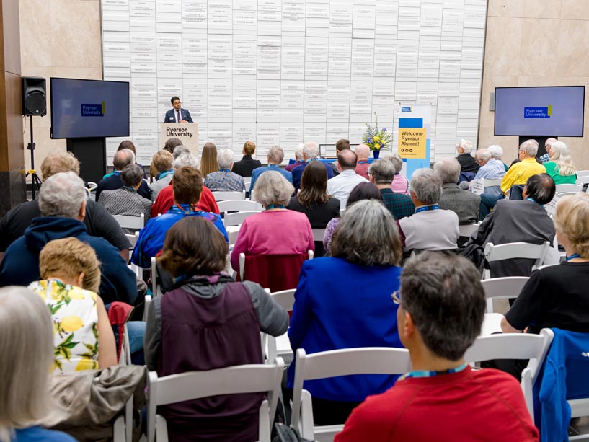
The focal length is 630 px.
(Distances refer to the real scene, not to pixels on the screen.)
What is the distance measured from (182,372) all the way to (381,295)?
3.01ft

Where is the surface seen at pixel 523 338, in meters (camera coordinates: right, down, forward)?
(0.95, 0.49, 2.63)

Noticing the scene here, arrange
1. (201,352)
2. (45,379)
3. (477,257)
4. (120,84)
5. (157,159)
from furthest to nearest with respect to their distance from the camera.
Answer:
(120,84) > (157,159) > (477,257) > (201,352) > (45,379)

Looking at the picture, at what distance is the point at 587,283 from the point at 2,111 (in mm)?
6477

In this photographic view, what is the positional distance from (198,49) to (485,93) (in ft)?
20.7

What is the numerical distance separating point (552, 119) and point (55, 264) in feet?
35.9

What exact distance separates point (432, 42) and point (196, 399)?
40.6 feet

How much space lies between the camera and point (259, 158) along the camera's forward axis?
12.9 m

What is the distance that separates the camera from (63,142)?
1193cm

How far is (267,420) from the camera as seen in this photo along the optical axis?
2514mm

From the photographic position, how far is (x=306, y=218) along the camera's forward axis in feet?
14.1

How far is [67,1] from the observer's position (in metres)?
11.5

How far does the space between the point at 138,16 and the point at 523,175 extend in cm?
784

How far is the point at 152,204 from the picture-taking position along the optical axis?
5.66 metres

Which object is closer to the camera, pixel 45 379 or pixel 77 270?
pixel 45 379

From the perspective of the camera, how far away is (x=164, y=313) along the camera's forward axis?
2433 millimetres

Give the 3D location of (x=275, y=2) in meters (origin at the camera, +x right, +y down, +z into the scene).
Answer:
(-0.39, -4.33, 12.52)

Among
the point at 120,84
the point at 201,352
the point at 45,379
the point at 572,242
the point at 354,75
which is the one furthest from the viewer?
the point at 354,75

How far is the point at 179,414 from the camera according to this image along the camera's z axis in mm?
2406

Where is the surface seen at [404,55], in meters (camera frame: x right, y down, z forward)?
(2.32, -3.50, 13.39)

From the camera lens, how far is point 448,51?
13580mm

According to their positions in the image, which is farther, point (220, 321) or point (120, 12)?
point (120, 12)

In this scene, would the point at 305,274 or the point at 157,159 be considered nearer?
the point at 305,274
